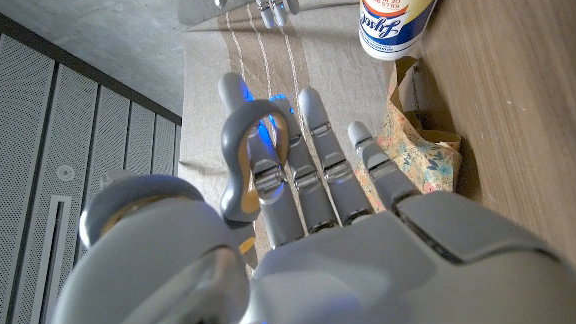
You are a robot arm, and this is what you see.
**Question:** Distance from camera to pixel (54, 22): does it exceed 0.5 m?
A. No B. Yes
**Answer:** B.

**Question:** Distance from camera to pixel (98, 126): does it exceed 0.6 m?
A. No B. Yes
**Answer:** B.

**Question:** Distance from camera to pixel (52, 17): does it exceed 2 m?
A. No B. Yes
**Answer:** A.

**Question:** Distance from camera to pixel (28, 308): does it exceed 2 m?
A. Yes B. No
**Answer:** B.

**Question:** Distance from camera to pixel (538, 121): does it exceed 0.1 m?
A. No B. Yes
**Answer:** B.

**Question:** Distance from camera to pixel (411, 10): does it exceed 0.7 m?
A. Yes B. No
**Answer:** B.

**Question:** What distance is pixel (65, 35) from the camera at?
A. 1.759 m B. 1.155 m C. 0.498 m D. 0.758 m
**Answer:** B.

